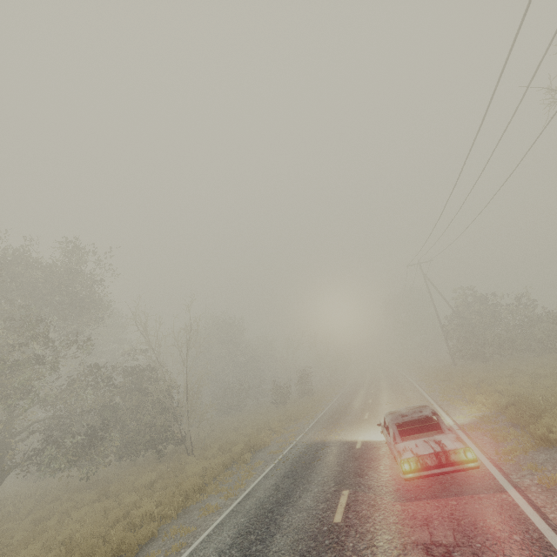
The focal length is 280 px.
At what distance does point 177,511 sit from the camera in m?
9.41

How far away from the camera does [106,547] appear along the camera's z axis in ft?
23.4

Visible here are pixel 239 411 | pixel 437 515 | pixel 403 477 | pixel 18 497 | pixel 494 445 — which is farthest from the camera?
pixel 239 411

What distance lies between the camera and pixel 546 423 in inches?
328

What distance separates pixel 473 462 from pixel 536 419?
6.20 meters

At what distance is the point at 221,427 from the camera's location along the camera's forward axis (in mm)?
25125

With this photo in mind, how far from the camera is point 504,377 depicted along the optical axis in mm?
16469

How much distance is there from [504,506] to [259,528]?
5.24m

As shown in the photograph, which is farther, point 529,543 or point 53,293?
point 53,293

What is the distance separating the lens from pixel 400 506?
6098 millimetres

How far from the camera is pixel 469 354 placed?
2634 centimetres

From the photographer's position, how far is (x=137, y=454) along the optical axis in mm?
17750

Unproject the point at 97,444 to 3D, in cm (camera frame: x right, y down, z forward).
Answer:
(-1006, 919, 1544)

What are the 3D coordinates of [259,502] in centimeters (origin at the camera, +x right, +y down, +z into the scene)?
(-55, 657, 816)

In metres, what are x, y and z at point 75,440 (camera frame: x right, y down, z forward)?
(-10.78, 8.61, 14.77)

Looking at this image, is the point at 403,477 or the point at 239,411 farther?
the point at 239,411

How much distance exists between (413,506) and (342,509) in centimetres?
159

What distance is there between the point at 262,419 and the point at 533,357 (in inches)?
893

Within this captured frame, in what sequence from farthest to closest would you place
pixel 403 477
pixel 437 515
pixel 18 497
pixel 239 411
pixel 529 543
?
pixel 239 411
pixel 18 497
pixel 403 477
pixel 437 515
pixel 529 543

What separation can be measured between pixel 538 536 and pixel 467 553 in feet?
3.97

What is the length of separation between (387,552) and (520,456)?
5465 mm

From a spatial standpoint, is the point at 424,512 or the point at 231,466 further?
the point at 231,466
